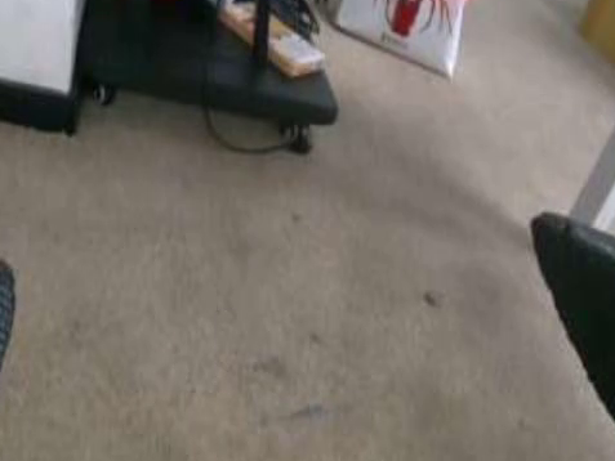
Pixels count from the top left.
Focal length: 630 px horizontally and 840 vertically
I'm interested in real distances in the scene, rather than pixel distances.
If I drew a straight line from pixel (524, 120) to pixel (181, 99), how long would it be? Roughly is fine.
85 centimetres
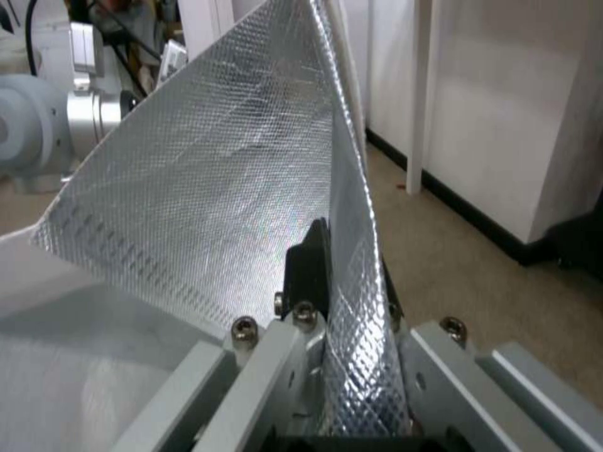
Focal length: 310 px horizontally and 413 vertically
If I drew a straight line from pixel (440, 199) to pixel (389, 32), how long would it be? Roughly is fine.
57 centimetres
